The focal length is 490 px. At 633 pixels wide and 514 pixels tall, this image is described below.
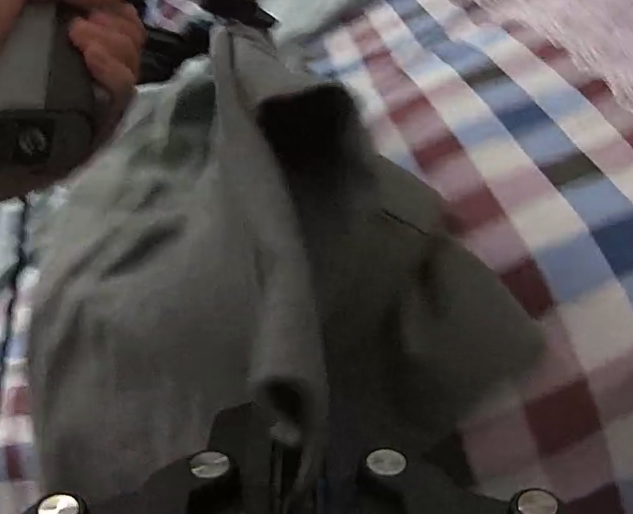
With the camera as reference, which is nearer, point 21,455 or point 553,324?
point 553,324

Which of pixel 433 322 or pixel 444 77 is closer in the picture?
pixel 433 322

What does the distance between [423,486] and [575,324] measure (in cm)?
11.3

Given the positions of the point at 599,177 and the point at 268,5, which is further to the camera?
the point at 268,5

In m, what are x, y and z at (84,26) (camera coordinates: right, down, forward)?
(-0.085, -0.084, 0.152)

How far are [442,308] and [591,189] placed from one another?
3.44 inches

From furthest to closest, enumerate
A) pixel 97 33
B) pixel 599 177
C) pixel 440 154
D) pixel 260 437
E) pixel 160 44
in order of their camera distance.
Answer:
1. pixel 160 44
2. pixel 440 154
3. pixel 599 177
4. pixel 97 33
5. pixel 260 437

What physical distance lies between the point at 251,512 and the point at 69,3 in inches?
7.39

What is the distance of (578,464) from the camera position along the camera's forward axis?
147 mm

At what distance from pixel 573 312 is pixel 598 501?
7.0 centimetres

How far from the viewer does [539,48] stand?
0.259 meters

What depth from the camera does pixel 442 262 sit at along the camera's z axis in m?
0.176

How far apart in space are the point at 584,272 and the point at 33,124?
193 millimetres

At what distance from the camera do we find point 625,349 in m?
0.144

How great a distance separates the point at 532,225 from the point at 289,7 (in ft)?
1.526

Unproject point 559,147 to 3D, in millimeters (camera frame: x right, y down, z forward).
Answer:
(114, -50, 207)

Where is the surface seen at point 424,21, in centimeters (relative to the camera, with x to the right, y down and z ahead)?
(9.7, -20.5, 38.9)

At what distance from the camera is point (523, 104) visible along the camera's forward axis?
0.235 m

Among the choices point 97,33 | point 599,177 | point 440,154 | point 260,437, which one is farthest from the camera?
point 440,154

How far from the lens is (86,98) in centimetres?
14.0

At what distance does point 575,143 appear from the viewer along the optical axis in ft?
0.671

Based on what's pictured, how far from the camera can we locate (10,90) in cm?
12.1

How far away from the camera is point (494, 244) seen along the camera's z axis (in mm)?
188
